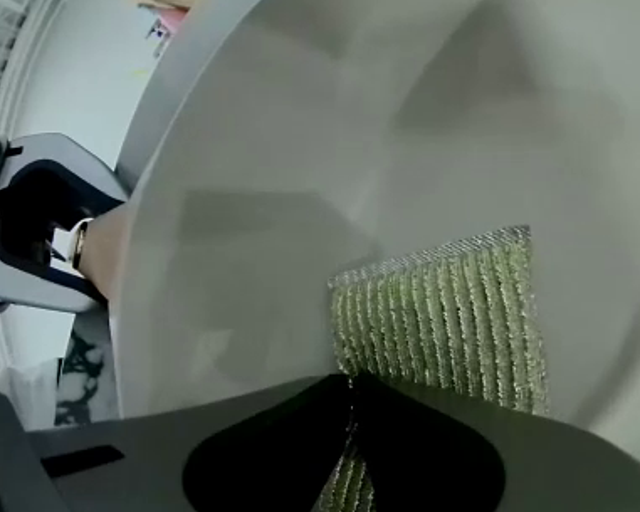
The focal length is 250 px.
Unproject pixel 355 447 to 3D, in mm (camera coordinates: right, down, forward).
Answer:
(14, 92, 105)

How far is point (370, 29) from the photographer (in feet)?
0.312

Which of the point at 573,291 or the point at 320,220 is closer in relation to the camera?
the point at 573,291

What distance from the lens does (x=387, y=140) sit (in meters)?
0.126

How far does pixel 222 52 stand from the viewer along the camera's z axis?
0.317ft

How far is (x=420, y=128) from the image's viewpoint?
122 mm

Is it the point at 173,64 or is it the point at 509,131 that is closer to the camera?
the point at 509,131

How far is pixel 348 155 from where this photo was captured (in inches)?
5.04

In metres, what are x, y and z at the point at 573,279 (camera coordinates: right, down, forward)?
(0.101, 0.010, 0.072)

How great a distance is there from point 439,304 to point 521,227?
0.051m

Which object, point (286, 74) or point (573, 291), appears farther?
point (286, 74)

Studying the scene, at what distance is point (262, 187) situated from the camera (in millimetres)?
122

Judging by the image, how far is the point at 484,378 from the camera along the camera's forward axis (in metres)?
0.090

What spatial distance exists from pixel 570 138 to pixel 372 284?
4.75 inches

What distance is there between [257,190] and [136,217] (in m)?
0.057

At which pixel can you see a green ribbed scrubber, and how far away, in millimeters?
[444, 321], 103 millimeters

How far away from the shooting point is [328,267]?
0.136 meters
